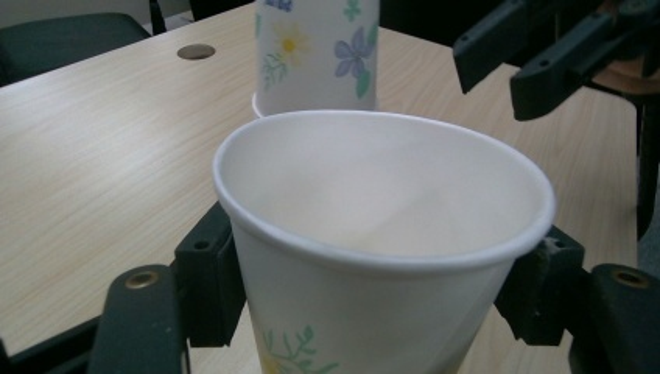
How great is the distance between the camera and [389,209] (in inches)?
3.70

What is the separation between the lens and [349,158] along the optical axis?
0.09 metres

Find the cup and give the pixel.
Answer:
(385, 257)

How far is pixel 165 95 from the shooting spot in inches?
14.65

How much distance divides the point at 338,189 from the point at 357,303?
1.80 inches

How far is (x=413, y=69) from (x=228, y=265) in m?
0.44

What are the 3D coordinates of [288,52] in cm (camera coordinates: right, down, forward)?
(-1.9, -6.0, 15.0)

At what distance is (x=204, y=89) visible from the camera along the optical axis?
0.39 m

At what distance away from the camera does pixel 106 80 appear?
1.274ft

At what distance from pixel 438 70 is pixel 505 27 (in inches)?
12.58

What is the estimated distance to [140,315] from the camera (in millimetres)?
56

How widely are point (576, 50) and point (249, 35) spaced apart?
1.529 ft

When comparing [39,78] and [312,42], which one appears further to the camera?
[39,78]

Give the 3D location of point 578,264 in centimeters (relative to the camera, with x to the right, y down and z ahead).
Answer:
(4.9, 1.5, 6.7)

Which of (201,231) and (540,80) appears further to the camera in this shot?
(540,80)

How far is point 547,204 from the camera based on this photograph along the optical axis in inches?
2.42

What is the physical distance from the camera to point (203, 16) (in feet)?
4.64

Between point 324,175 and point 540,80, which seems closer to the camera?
point 324,175
